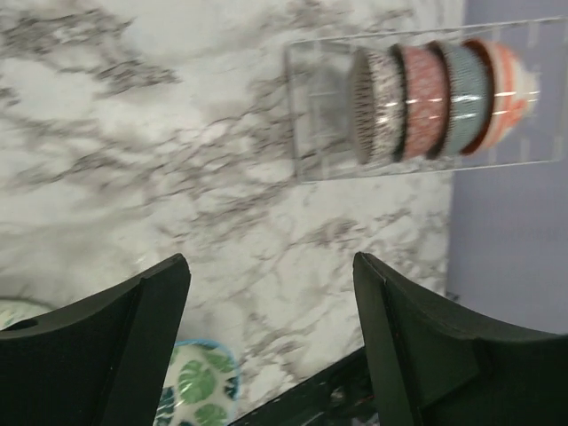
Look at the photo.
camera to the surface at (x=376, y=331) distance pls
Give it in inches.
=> 4.5in
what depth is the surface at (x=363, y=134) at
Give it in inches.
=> 13.7in
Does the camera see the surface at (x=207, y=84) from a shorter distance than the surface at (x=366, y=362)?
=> Yes
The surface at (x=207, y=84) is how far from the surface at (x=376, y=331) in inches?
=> 11.4in
